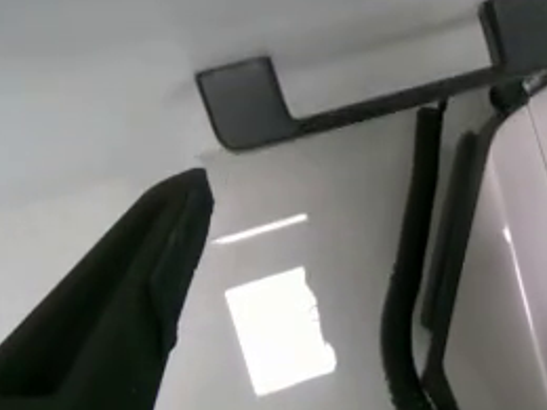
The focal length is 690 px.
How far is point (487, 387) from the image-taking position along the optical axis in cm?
38.3

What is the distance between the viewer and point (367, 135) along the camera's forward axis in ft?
1.890

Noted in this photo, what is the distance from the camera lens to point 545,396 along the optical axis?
363 millimetres

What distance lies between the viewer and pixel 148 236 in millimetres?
109

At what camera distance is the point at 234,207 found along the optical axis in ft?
1.925

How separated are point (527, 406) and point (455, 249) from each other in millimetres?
101

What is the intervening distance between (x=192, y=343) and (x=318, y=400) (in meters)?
0.114

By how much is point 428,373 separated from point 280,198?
227 millimetres

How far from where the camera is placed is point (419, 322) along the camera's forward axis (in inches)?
16.77

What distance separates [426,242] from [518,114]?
12.2cm

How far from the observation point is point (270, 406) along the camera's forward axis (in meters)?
0.579

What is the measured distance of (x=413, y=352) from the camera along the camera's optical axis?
0.425 metres

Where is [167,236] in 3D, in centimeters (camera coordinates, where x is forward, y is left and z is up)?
(10.9, 1.5, -0.5)

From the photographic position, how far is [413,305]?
0.440 metres

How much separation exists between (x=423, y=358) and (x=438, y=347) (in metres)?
0.029

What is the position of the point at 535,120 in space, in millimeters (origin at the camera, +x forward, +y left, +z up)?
(369, -147, 48)

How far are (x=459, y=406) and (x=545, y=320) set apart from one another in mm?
77

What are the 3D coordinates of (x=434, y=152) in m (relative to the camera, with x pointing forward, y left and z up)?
(0.479, -0.114, 0.037)
